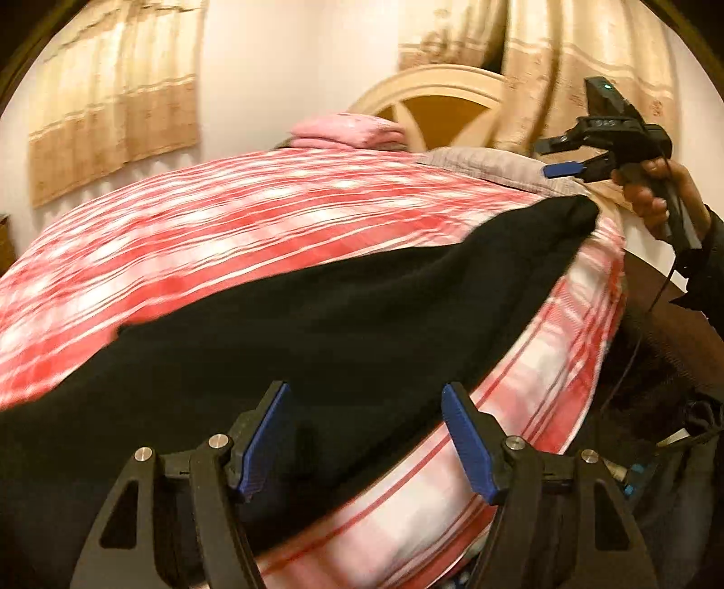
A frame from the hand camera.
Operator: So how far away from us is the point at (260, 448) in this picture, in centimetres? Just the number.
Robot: 7.7
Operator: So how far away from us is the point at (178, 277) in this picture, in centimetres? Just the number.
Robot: 23.8
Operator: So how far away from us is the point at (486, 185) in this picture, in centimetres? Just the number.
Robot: 70.7
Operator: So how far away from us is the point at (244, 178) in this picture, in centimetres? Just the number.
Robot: 61.3
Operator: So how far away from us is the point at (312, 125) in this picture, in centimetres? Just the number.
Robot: 123.0
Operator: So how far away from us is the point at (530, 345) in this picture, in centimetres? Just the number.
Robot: 20.4
